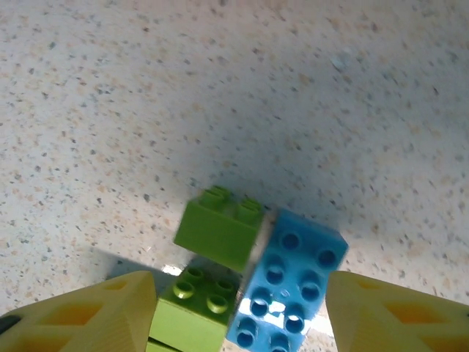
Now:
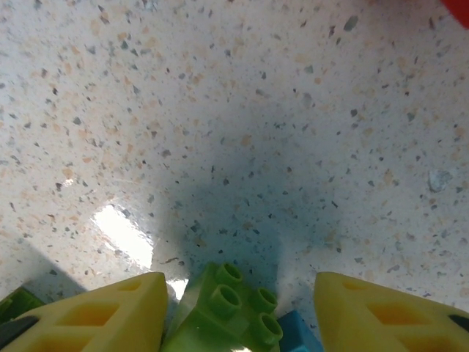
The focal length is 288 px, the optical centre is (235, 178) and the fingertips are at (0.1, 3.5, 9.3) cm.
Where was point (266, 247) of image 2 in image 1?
[247, 172]
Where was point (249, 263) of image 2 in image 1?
[241, 190]
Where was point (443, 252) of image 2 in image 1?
[378, 110]
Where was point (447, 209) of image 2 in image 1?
[360, 77]
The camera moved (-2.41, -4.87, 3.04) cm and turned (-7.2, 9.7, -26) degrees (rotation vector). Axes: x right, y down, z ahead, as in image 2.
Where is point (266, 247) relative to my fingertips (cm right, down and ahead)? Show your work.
Same point in image 1: (247, 172)
Lens distortion: small
Corrected for the turn = (247, 172) rotated by (7.2, -9.7, 26) degrees = (209, 131)
Parallax in y = 131 − 247 = -116 px
Pixels from centre = 131 − 178 = -47 px
Depth = (focal length × move down − pixels from centre × move ahead) / parallax = (288 × (-4.87) − (-47) × 3.04) / (-116) = (-1402.56 − (-142.88)) / (-116) = -1259.68 / (-116) = 10.9 cm
Right of the camera = (x − centre x) × depth / focal length = (266 − 235) × 10.9 / 288 = 1.2 cm
Down from the camera = (y − centre y) × depth / focal length = (247 − 178) × 10.9 / 288 = 2.6 cm
From the fingertips = (right, down, depth) − fingertips = (1.2, 2.6, 10.9) − (0.1, 3.5, 9.3) = (1.1, -0.9, 1.6) cm
If I closed now, would that point be between the fingertips? no
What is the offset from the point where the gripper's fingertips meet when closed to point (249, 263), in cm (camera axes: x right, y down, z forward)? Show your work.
Same point in image 1: (241, 190)
Lens distortion: small
Corrected for the turn = (241, 190) rotated by (7.2, -9.7, 26) degrees = (196, 145)
Parallax in y = 145 − 263 = -118 px
Pixels from centre = 145 − 178 = -33 px
Depth = (focal length × move down − pixels from centre × move ahead) / parallax = (288 × (-4.87) − (-33) × 3.04) / (-118) = (-1402.56 − (-100.32)) / (-118) = -1302.24 / (-118) = 11.0 cm
Right of the camera = (x − centre x) × depth / focal length = (249 − 235) × 11.0 / 288 = 0.5 cm
Down from the camera = (y − centre y) × depth / focal length = (263 − 178) × 11.0 / 288 = 3.2 cm
From the fingertips = (right, down, depth) − fingertips = (0.5, 3.2, 11.0) − (0.1, 3.5, 9.3) = (0.4, -0.3, 1.7) cm
If I closed now, would that point be between the fingertips? no
